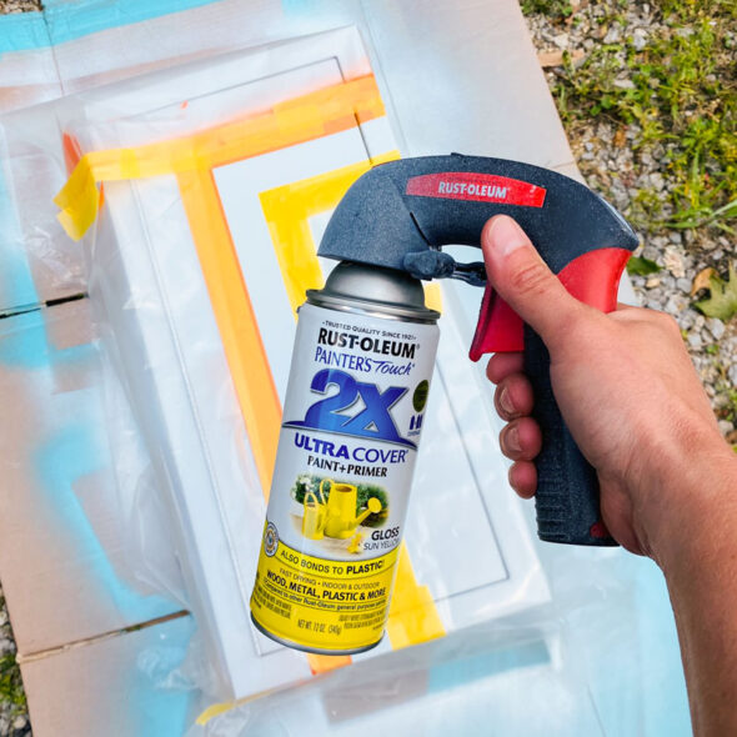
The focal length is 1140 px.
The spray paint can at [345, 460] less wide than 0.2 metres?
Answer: yep
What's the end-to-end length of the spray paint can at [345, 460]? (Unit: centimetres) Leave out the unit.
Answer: 18.8
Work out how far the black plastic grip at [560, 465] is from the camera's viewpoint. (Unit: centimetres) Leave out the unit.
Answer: 59.1
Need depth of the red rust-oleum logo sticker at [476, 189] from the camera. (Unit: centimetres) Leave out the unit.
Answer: 55.0
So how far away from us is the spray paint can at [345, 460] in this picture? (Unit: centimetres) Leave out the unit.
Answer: 54.7
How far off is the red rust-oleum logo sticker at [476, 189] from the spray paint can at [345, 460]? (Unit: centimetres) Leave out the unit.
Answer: 14.5
